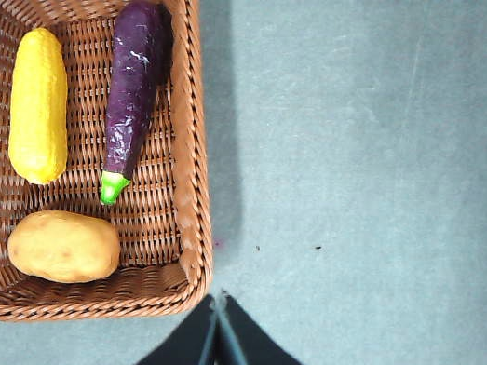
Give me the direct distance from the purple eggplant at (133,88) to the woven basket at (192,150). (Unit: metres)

0.08

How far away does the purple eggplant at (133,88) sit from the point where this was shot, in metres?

0.34

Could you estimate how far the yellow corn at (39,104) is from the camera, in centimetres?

34

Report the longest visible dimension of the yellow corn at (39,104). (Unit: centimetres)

13

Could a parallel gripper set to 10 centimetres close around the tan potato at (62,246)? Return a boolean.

true

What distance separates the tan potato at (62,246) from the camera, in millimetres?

322

